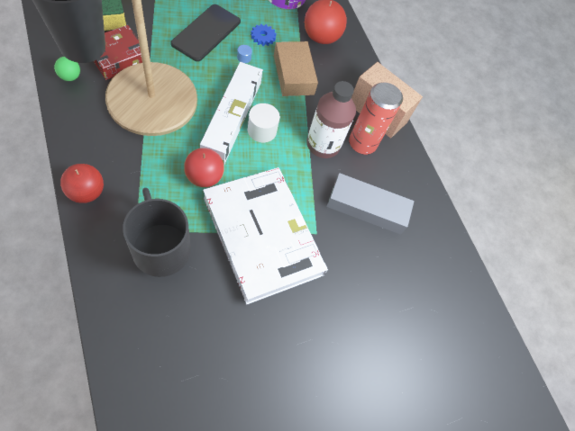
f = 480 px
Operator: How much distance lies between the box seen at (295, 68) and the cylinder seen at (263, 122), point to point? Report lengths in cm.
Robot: 14.3
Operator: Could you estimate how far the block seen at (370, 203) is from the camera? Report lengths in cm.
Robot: 78.1
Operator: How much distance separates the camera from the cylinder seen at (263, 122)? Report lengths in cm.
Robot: 80.4
